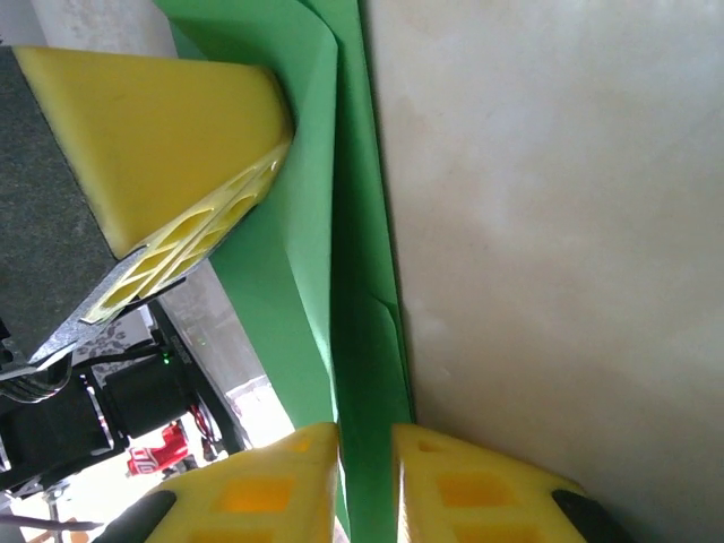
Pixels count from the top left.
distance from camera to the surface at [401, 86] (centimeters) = 7
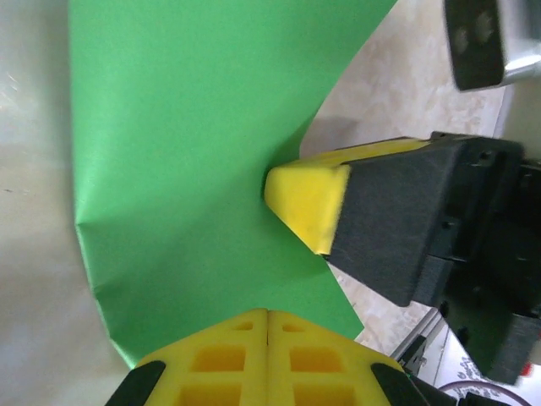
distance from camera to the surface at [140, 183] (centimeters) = 10
